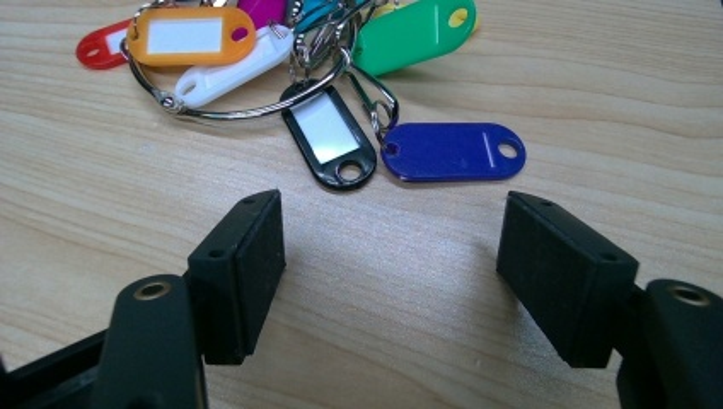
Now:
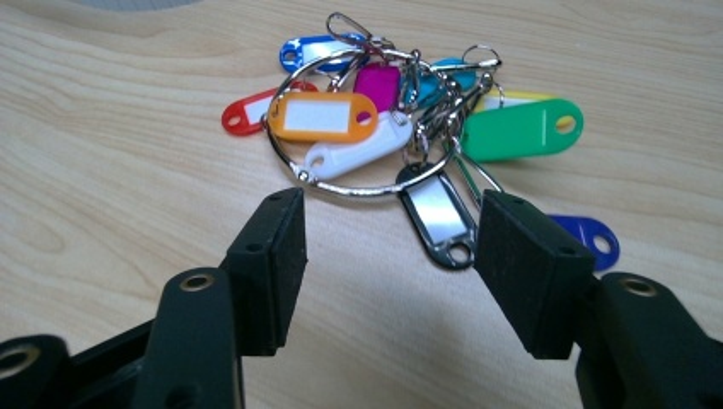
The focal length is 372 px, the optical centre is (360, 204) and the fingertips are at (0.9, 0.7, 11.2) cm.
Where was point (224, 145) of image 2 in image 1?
[79, 80]
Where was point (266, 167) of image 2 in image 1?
[131, 101]
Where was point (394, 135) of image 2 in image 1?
[273, 50]
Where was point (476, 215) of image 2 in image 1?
[370, 132]
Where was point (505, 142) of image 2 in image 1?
[399, 48]
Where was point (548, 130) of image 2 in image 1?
[440, 27]
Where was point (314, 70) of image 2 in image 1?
out of view
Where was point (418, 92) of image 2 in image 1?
[302, 4]
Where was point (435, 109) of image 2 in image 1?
[322, 20]
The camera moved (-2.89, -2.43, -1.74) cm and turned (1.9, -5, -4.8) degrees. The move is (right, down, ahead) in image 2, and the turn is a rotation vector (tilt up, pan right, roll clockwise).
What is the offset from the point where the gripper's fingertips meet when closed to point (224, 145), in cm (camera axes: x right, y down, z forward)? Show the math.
Match in image 1: (79, 80)
Lens distortion: small
Corrected for the turn = (79, 80) rotated by (-1.9, 5, 4.8) degrees = (139, 80)
Shift in x = 139 − 224 = -85 px
Pixels from centre = 139 − 360 = -221 px
Depth = (focal length × move right − pixels from centre × move ahead) ÷ shift = (372 × (-2.89) − (-221) × (-1.74)) ÷ (-85) = (-1075.08 − 384.54) ÷ (-85) = -1459.62 ÷ (-85) = 17.2 cm
Right of the camera = (x − centre x) × depth ÷ focal length = (224 − 360) × 17.2 ÷ 372 = -6.3 cm
Down from the camera = (y − centre y) × depth ÷ focal length = (145 − 204) × 17.2 ÷ 372 = -2.7 cm
Offset = (right, down, depth) − fingertips = (-6.3, -2.7, 17.2) − (0.9, 0.7, 11.2) = (-7.2, -3.4, 6.0) cm
If I closed now, would that point be between the fingertips? no
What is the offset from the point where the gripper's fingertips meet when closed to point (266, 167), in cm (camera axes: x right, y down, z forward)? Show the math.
Match in image 1: (131, 101)
Lens distortion: small
Corrected for the turn = (131, 101) rotated by (-1.9, 5, 4.8) degrees = (184, 102)
Shift in x = 184 − 266 = -82 px
Pixels from centre = 184 − 360 = -176 px
Depth = (focal length × move right − pixels from centre × move ahead) ÷ shift = (372 × (-2.89) − (-176) × (-1.74)) ÷ (-82) = (-1075.08 − 306.24) ÷ (-82) = -1381.32 ÷ (-82) = 16.8 cm
Right of the camera = (x − centre x) × depth ÷ focal length = (266 − 360) × 16.8 ÷ 372 = -4.2 cm
Down from the camera = (y − centre y) × depth ÷ focal length = (167 − 204) × 16.8 ÷ 372 = -1.7 cm
Offset = (right, down, depth) − fingertips = (-4.2, -1.7, 16.8) − (0.9, 0.7, 11.2) = (-5.1, -2.4, 5.6) cm
If I closed now, would that point be between the fingertips? no
